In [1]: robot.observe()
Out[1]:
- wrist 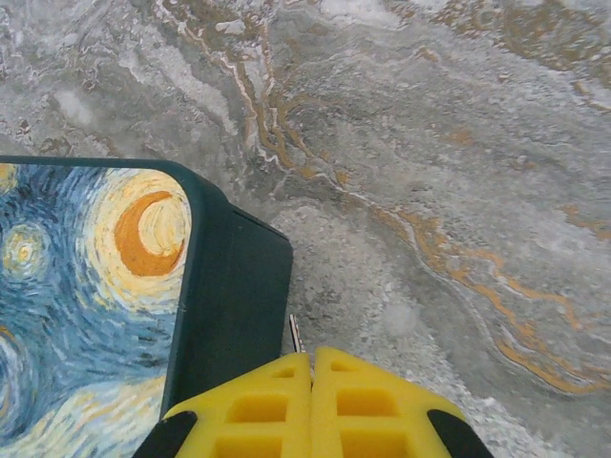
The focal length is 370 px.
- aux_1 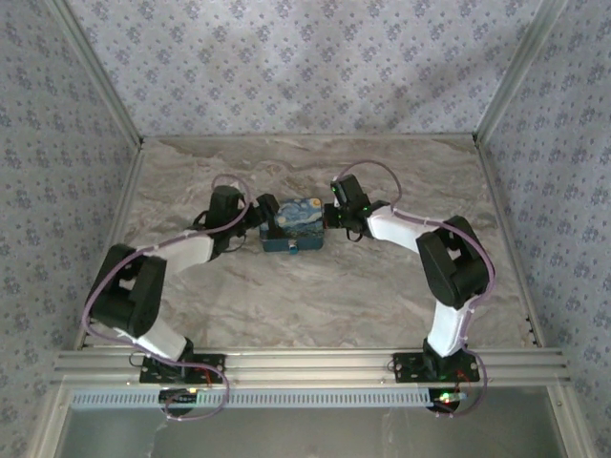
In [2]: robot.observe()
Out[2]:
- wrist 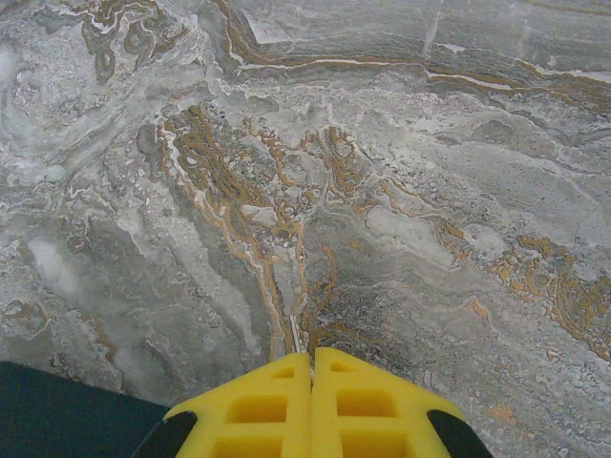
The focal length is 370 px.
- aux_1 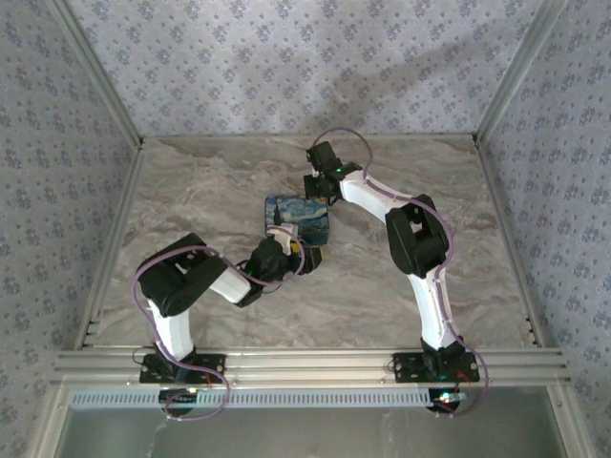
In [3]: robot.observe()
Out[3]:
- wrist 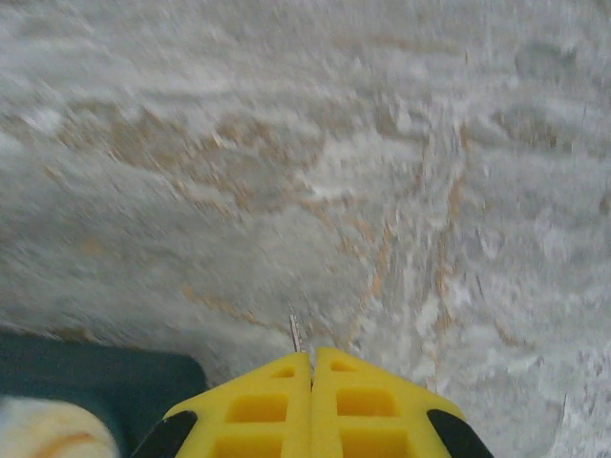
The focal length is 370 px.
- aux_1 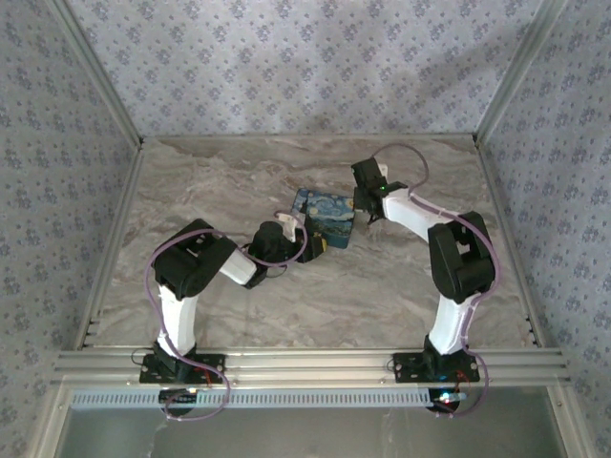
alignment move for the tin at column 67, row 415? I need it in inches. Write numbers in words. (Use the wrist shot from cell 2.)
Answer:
Left four inches, down two inches
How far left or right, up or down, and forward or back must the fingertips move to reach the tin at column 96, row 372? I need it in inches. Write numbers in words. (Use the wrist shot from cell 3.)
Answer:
Left three inches, down two inches, forward one inch
